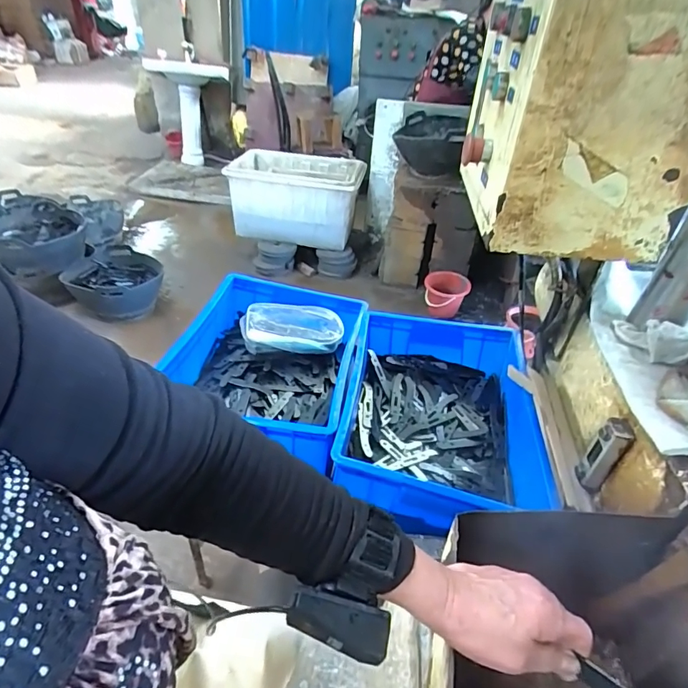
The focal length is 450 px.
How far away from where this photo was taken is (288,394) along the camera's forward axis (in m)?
0.820

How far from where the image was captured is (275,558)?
0.328 metres

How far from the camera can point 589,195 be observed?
48.9 centimetres

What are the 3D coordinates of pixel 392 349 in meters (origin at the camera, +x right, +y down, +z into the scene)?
(0.099, 0.011, 0.927)

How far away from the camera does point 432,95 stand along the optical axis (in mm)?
2570

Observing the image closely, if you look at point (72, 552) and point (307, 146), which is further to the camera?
point (307, 146)

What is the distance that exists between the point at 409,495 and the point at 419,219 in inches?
69.44

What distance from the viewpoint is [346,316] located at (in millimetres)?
955

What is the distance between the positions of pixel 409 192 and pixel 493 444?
1619mm

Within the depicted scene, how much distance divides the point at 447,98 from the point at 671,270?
2.313 m

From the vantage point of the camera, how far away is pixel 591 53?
1.350 feet

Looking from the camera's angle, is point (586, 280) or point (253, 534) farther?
point (586, 280)

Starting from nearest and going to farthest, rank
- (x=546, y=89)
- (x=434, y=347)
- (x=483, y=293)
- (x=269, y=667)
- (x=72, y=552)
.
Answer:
(x=72, y=552), (x=546, y=89), (x=269, y=667), (x=434, y=347), (x=483, y=293)

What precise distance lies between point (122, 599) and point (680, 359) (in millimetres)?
646

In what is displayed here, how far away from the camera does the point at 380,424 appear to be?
0.770 metres

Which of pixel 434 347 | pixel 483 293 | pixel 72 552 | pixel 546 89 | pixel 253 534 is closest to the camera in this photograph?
pixel 72 552

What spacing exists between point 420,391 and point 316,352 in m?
0.217

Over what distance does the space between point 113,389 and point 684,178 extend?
56.4 cm

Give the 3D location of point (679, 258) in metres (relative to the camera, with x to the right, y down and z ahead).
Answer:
(0.430, -0.109, 0.578)

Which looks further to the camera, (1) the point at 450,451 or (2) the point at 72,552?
(1) the point at 450,451

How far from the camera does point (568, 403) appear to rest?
0.738 m

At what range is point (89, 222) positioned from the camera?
96.75 inches

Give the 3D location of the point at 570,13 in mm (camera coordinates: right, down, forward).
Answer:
(194, -283, 386)
